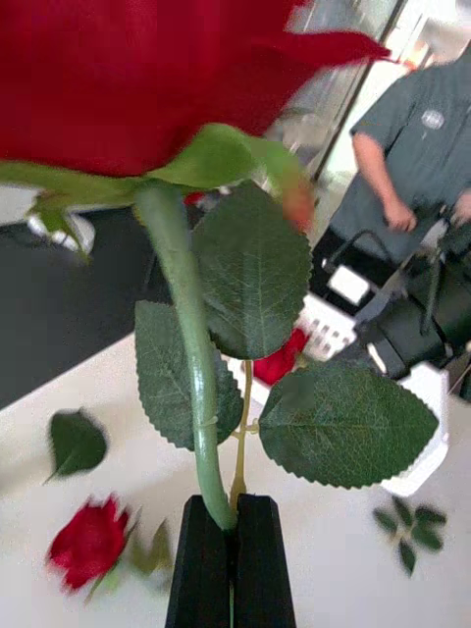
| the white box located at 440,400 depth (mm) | 701 |
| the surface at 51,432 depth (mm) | 470 |
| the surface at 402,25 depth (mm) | 3973 |
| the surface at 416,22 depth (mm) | 3905 |
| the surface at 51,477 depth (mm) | 463 |
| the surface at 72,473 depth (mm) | 474 |
